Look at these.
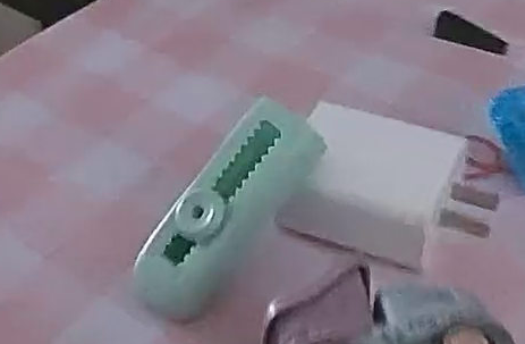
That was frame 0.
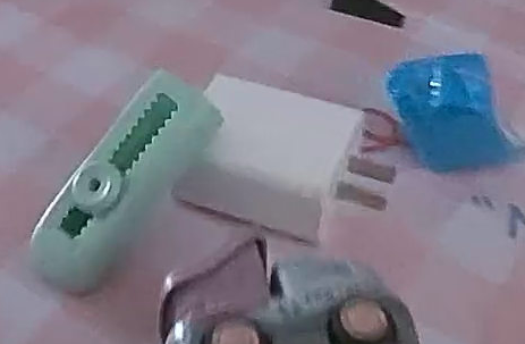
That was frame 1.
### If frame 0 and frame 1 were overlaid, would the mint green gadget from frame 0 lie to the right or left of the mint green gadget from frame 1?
Right.

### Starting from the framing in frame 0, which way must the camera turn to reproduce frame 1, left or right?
Right.

